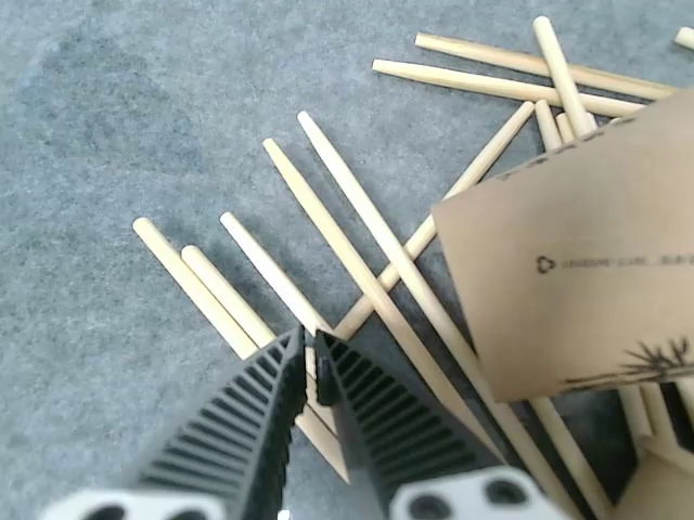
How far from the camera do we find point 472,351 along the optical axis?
141mm

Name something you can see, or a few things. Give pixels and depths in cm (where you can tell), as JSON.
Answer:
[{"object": "cup", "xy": [586, 282]}, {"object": "grey desk", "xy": [99, 130], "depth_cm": 15.8}]

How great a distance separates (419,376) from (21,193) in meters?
0.136

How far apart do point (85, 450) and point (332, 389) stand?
81mm

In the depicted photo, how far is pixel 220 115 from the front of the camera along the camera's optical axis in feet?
0.519

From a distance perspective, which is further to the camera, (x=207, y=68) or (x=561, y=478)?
(x=207, y=68)

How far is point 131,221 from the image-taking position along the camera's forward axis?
0.152m

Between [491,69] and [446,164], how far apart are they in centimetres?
3.6

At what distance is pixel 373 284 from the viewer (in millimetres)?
143

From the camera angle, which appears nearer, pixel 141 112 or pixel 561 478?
pixel 561 478

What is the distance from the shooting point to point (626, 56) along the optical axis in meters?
0.159

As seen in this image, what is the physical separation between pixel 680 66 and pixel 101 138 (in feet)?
0.616

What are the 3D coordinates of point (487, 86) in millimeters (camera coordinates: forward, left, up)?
(155, -46, 55)

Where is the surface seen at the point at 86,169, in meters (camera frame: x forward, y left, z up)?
(0.156, 0.081, 0.029)

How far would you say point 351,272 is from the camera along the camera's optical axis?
144 mm

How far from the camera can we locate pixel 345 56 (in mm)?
161

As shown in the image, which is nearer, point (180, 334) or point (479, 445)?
point (479, 445)

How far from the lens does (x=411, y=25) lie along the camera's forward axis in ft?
0.534
